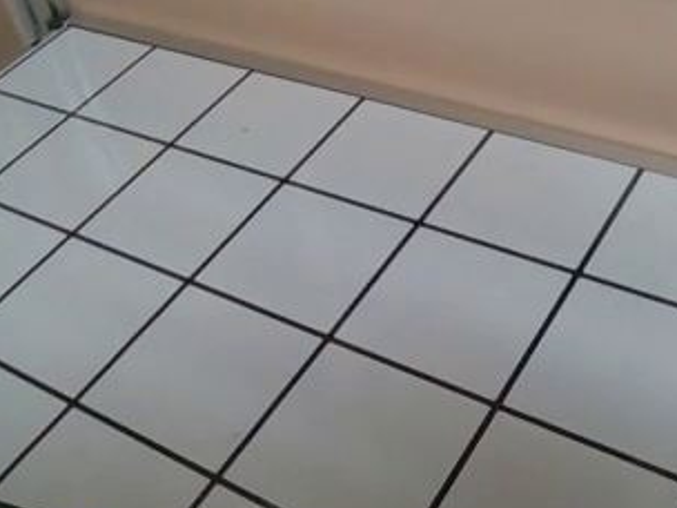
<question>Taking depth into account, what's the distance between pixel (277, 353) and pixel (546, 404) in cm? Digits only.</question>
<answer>14.4</answer>
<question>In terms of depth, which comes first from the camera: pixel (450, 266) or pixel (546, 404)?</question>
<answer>pixel (546, 404)</answer>
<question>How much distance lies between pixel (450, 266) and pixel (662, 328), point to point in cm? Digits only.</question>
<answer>11.9</answer>
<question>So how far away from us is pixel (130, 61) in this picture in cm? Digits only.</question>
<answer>71.7</answer>
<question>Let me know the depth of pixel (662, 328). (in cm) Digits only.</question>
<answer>44.8</answer>
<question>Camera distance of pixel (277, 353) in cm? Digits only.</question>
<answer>47.2</answer>
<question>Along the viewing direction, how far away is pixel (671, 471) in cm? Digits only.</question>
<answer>38.9</answer>
